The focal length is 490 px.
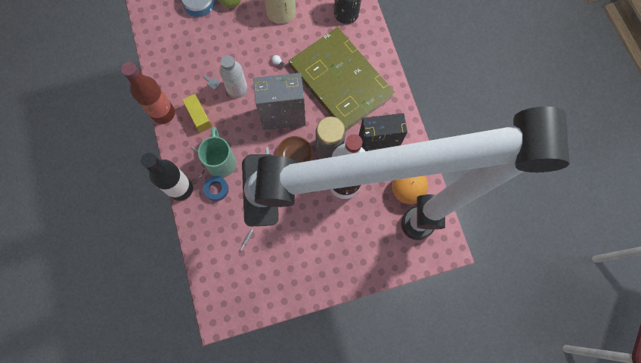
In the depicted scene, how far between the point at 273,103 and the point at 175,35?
40.1 cm

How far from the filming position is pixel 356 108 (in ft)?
3.950

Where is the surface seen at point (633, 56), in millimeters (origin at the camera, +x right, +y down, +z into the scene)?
(1400, -560, 2211)

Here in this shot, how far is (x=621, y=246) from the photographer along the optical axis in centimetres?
200.9

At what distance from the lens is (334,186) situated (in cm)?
67.4

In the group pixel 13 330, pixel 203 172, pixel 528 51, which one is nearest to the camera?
pixel 203 172

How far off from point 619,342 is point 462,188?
159.1cm

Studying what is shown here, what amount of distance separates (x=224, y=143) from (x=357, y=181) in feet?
1.819

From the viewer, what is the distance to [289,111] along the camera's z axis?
3.679 ft

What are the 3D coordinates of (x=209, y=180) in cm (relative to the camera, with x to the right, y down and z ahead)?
(-26.1, -0.3, 116.2)

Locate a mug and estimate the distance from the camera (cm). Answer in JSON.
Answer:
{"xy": [217, 155], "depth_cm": 119.3}

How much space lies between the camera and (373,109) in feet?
4.001

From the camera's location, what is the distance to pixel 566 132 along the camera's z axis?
0.569 metres

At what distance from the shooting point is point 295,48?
1.272m

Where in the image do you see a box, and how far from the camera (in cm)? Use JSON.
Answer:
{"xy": [280, 100], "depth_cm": 106.1}

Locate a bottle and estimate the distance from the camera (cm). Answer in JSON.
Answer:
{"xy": [233, 77], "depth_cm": 113.5}

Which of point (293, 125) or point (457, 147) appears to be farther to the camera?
point (293, 125)

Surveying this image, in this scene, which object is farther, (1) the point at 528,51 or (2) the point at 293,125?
(1) the point at 528,51

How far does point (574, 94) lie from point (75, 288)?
2.246 meters

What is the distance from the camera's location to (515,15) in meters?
2.274
